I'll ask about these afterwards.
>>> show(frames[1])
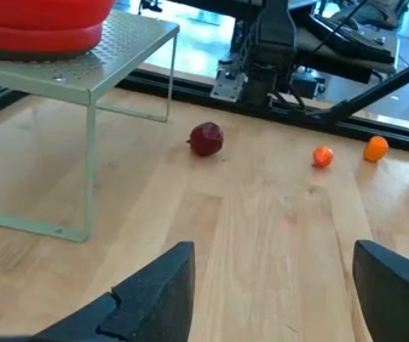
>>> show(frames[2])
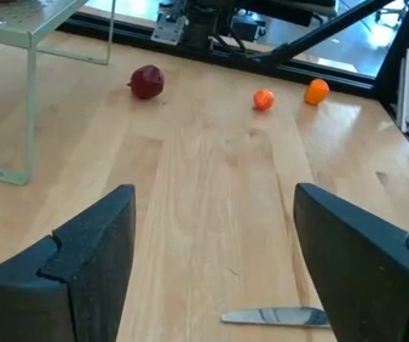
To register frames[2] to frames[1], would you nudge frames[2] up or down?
down
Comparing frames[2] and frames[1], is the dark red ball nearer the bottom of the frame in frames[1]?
yes
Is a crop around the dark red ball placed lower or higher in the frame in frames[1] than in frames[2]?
lower
